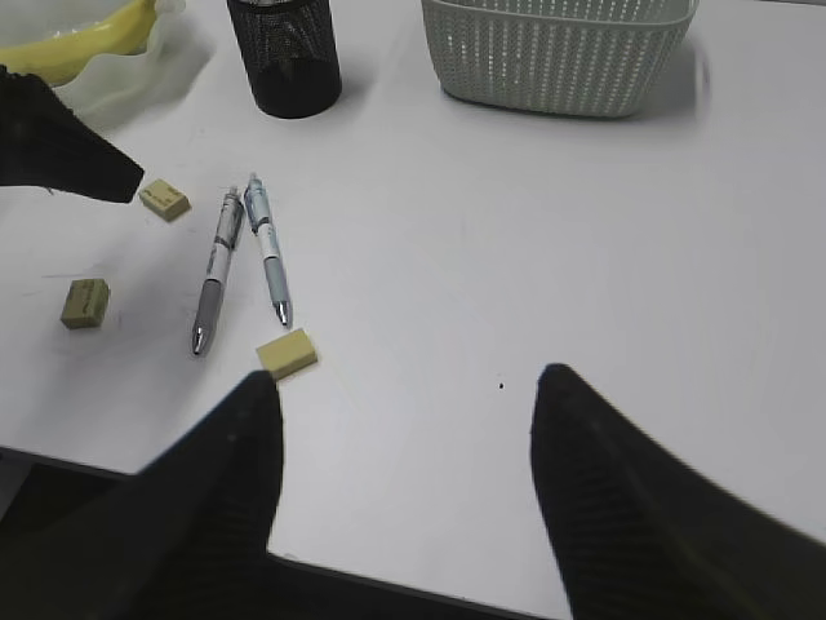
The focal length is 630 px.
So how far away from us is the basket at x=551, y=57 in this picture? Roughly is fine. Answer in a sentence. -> The camera is separated from the basket at x=551, y=57 by 45 cm.
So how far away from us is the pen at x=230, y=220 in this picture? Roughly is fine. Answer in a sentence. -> The camera is separated from the pen at x=230, y=220 by 44 cm.
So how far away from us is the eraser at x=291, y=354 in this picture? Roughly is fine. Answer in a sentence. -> The camera is separated from the eraser at x=291, y=354 by 36 cm.
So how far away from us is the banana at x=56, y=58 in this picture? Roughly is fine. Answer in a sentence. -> The camera is separated from the banana at x=56, y=58 by 49 cm.
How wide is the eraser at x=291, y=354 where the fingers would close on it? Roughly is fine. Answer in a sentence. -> The estimated width of the eraser at x=291, y=354 is 3 cm.
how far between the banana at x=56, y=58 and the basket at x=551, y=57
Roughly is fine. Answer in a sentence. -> The 3D distance between the banana at x=56, y=58 and the basket at x=551, y=57 comes to 37 cm.
